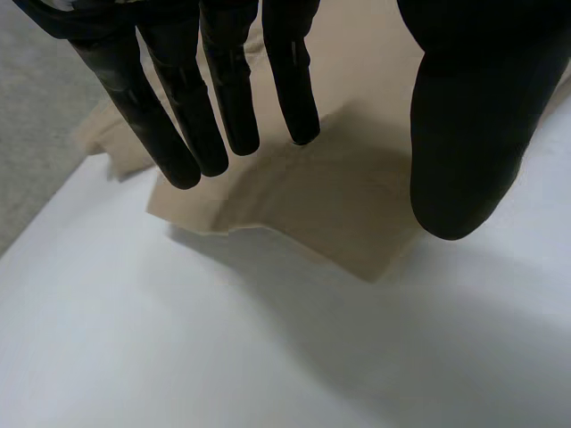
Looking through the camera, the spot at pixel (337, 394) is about 0.18 metres away.
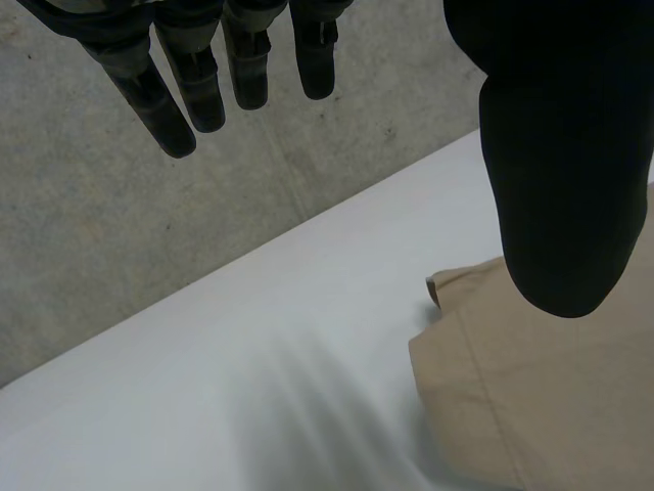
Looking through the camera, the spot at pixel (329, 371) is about 0.36 metres away.
